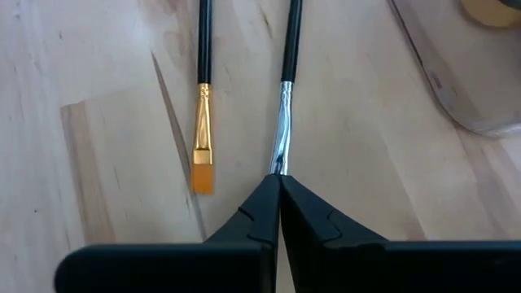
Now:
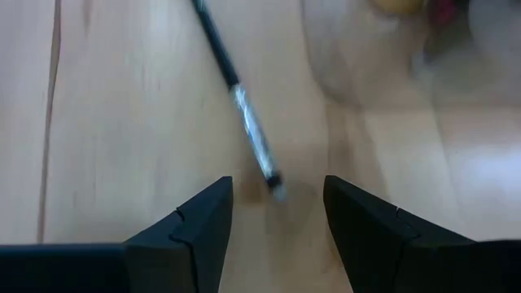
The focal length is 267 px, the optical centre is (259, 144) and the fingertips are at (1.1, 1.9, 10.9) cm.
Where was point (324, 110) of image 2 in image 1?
[460, 144]
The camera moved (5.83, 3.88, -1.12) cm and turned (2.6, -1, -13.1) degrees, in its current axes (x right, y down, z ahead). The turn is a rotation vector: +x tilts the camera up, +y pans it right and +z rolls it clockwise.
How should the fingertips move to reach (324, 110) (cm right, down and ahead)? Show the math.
Same point in image 1: (460, 144)
Lens distortion: small
Corrected for the turn = (460, 144) rotated by (-2.6, 1, 13.1) degrees = (462, 203)
Shift in x = 462 - 324 = 138 px
Pixels from centre = 462 - 259 = 203 px
Depth = (focal length · move right - pixels from centre · move ahead) / shift = (267 · 5.83 - 203 · (-1.12)) / 138 = (1556.61 - (-227.36)) / 138 = 1783.97 / 138 = 12.9 cm
Right of the camera = (x - centre x) · depth / focal length = (324 - 259) · 12.9 / 267 = 3.1 cm
Down from the camera = (y - centre y) · depth / focal length = (110 - 144) · 12.9 / 267 = -1.6 cm
Offset = (right, down, depth) - fingertips = (3.1, -1.6, 12.9) - (1.1, 1.9, 10.9) = (2.0, -3.5, 2.0) cm
Would the fingertips close on that exact spot? no
